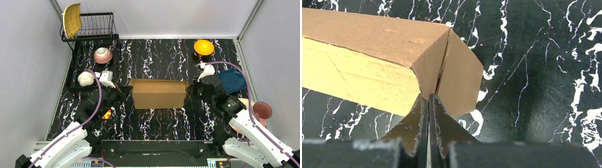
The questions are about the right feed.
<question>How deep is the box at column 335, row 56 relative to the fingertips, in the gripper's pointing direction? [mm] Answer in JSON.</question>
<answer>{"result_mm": 32}</answer>
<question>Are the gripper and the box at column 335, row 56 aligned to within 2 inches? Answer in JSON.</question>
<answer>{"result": false}</answer>
